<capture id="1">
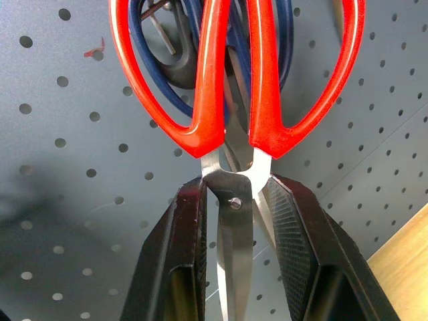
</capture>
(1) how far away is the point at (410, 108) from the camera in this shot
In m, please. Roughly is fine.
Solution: 0.23 m, roughly.
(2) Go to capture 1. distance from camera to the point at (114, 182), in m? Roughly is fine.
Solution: It's 0.17 m away.
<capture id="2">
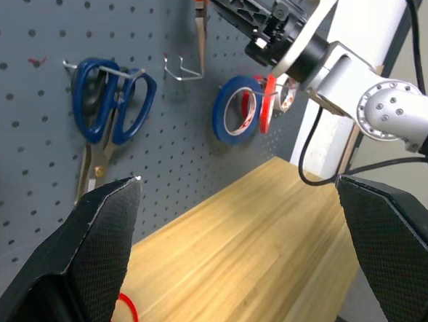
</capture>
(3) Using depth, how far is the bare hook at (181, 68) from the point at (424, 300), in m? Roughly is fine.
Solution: I'd say 0.34 m.
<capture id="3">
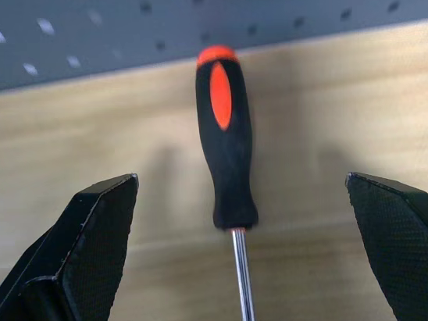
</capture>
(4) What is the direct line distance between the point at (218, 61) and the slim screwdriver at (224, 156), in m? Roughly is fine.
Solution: About 0.04 m, straight-line.
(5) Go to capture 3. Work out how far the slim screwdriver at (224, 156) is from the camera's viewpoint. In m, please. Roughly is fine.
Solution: 0.13 m.
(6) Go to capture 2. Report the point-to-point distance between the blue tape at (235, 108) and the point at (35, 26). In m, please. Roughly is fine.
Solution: They're about 0.32 m apart.
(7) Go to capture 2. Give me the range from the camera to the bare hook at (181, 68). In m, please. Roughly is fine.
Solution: The depth is 0.35 m.
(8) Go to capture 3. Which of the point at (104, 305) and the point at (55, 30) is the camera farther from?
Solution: I'd go with the point at (55, 30).
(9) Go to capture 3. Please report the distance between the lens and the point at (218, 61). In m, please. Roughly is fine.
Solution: Depth: 0.14 m.
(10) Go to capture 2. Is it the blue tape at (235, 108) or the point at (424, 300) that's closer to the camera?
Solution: The point at (424, 300) is the nearer one.
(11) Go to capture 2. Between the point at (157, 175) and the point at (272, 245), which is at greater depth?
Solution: It would be the point at (272, 245).
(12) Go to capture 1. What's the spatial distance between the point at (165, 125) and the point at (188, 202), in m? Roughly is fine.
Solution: About 0.03 m apart.
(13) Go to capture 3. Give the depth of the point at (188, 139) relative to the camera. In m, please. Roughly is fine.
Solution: Approximately 0.15 m.
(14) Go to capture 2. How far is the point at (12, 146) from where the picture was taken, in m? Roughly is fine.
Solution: Its depth is about 0.24 m.
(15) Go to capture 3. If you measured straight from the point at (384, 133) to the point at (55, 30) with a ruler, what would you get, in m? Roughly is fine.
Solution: ~0.17 m
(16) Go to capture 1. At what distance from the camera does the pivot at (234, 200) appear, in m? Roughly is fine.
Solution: 0.10 m or so.
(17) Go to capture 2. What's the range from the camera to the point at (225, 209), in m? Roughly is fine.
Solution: Maybe 0.54 m.
